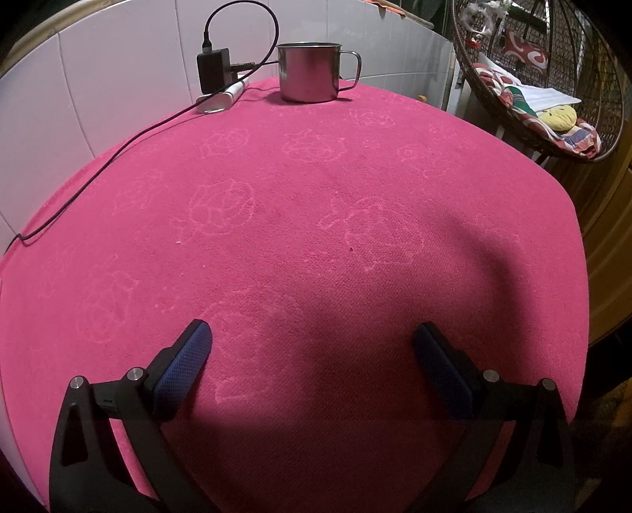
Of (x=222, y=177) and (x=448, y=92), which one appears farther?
(x=448, y=92)

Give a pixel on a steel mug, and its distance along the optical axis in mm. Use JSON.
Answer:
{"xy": [309, 72], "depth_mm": 253}

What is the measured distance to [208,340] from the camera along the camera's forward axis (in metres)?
0.10

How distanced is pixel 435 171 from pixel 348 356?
185mm

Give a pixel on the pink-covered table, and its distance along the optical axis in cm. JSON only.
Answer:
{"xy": [316, 244], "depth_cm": 14.3}

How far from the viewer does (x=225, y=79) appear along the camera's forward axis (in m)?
0.26

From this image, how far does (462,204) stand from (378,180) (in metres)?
0.07

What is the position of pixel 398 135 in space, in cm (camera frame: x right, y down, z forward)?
(9.7, -13.9, 23.7)

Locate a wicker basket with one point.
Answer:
[533,79]

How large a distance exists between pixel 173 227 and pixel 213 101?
9.60 inches

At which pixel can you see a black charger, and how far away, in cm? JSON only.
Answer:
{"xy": [213, 70], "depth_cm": 24.1}

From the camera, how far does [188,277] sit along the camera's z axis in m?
0.13

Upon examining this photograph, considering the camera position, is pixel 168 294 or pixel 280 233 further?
pixel 280 233

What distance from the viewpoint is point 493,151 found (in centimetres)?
24.0

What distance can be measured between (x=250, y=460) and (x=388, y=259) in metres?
0.13

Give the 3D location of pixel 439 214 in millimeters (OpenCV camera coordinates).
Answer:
(95, -33, 163)

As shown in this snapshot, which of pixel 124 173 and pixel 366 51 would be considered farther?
pixel 366 51

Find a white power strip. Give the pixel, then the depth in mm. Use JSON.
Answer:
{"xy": [223, 98], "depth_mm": 276}

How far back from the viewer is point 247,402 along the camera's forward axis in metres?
0.09

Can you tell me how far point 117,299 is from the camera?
0.370ft

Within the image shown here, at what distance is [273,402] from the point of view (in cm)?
9.2

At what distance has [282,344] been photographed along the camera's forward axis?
10.8 cm
